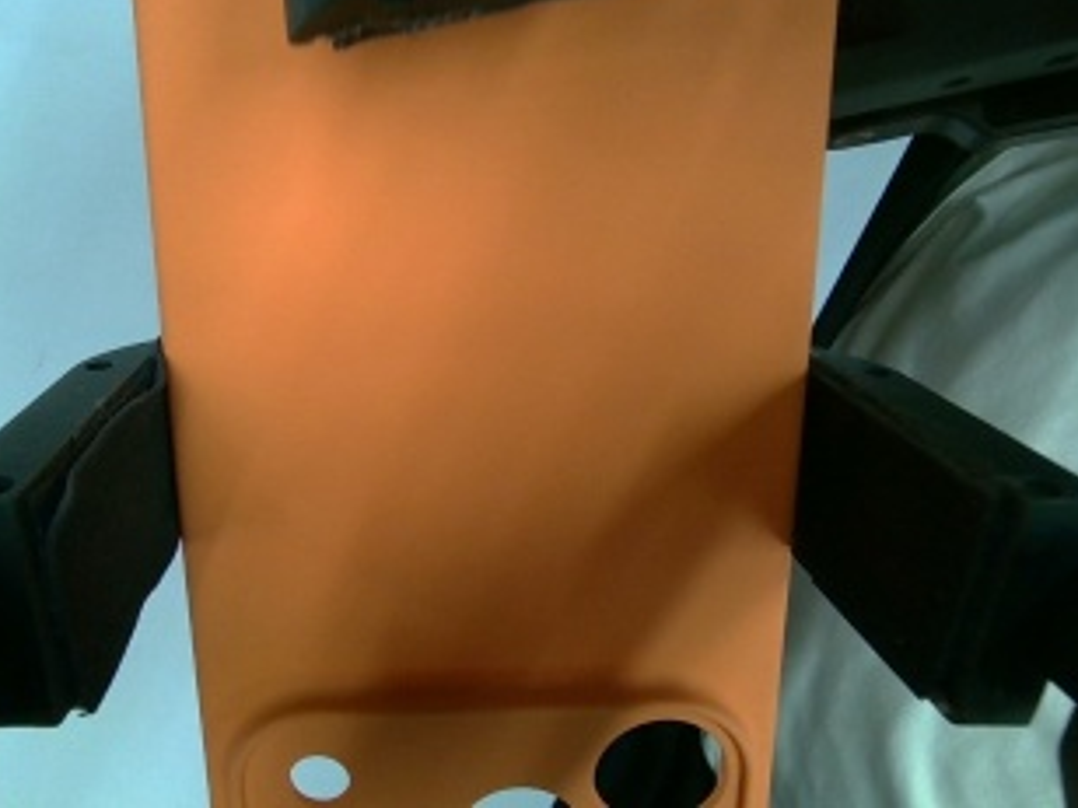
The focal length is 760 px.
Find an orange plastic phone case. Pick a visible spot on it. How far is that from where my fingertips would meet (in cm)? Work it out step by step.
Where the fingertips would meet: at (498, 402), depth ≈ 11.2 cm
Orange plastic phone case: at (484, 208), depth ≈ 7.8 cm
Ahead = object depth - fingertip depth = 7.8 - 11.2 = -3.4 cm
Right of the fingertips ≈ -0.4 cm
Down from the fingertips ≈ -2.0 cm
Distance = sqrt(ahead^2 + right^2 + down^2) = sqrt((-3.4)^2 + (-0.4)^2 + (-2.0)^2) = 4.0 cm
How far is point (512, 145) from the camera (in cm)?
7.7
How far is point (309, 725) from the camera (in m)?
0.09
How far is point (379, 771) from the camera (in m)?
0.09
